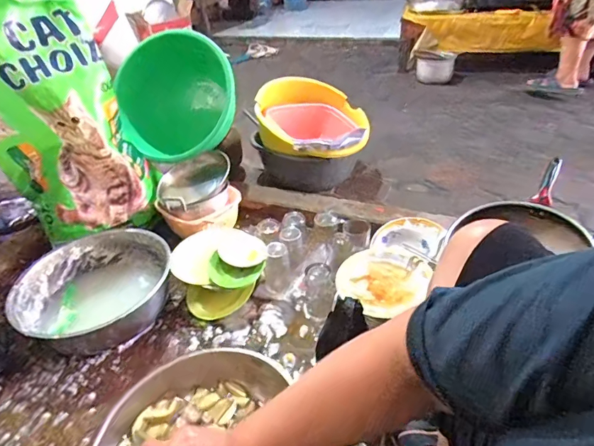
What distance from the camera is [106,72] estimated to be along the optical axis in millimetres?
1071

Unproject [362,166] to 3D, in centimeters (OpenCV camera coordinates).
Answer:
(26.8, -23.2, 167.4)

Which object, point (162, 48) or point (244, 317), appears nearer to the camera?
point (244, 317)

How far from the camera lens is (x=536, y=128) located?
1.786 metres

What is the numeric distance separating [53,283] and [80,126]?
42.0cm

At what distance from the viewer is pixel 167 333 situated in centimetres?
100.5

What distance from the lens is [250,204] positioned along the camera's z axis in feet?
4.487

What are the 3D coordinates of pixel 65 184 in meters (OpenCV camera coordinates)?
(-0.631, -0.105, 1.109)

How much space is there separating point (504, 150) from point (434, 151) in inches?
10.62

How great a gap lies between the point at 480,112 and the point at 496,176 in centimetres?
57.5

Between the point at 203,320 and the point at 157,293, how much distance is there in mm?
133

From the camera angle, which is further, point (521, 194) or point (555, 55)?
point (555, 55)

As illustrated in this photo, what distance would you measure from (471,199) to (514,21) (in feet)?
4.222

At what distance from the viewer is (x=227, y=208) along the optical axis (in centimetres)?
122.9

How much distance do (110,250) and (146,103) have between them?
87.6cm

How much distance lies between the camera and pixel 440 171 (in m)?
1.592

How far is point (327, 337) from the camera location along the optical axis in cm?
81.1

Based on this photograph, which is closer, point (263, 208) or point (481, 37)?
point (263, 208)

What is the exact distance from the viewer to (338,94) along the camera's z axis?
5.486 ft

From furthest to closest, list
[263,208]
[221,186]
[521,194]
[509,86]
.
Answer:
[509,86]
[521,194]
[263,208]
[221,186]

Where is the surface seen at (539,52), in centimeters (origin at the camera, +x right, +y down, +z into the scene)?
(133.2, -93.3, 223.5)

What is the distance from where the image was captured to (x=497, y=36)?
88.70 inches

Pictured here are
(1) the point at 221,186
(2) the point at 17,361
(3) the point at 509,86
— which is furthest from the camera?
(3) the point at 509,86
